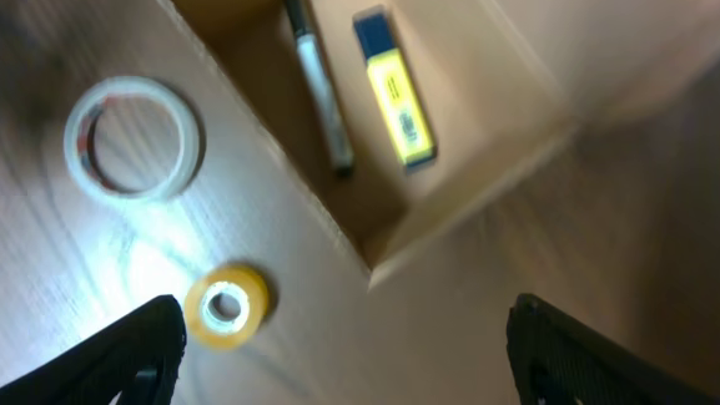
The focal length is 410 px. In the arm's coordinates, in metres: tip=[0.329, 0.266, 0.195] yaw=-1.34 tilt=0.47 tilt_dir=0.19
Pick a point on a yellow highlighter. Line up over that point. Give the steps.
Yellow highlighter: pixel (401, 107)
Spot straight below the gripper: (337, 238)
Gap right in the picture ≈ 0.044 m
Gap up in the picture ≈ 0.095 m
Picture right, in the arm's axes = (cos(yaw), sin(yaw)) = (cos(-1.34), sin(-1.34)) = (0.229, -0.973)
Picture up, in the arm's axes = (-sin(yaw), cos(yaw)) = (0.973, 0.229)
Move = gap right × picture right + gap up × picture up = 0.044 × (0.229, -0.973) + 0.095 × (0.973, 0.229) = (0.103, -0.021) m
Goal = tip + move = (0.329, 0.266) + (0.103, -0.021) = (0.432, 0.245) m
Length of the move = √(0.103² + (-0.021)²) = 0.105 m
Already lined up (within 0.02 m)? 0.105 ≥ 0.02, so no
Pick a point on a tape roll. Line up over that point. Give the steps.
Tape roll: pixel (124, 86)
Spot straight below the gripper: (337, 238)
Gap right in the picture ≈ -0.157 m
Gap up in the picture ≈ 0.111 m
Picture right, in the arm's axes = (cos(yaw), sin(yaw)) = (cos(-1.34), sin(-1.34)) = (0.229, -0.973)
Picture up, in the arm's axes = (-sin(yaw), cos(yaw)) = (0.973, 0.229)
Move = gap right × picture right + gap up × picture up = -0.157 × (0.229, -0.973) + 0.111 × (0.973, 0.229) = (0.072, 0.178) m
Goal = tip + move = (0.329, 0.266) + (0.072, 0.178) = (0.401, 0.444) m
Length of the move = √(0.072² + 0.178²) = 0.192 m
Already lined up (within 0.02 m)? 0.192 ≥ 0.02, so no
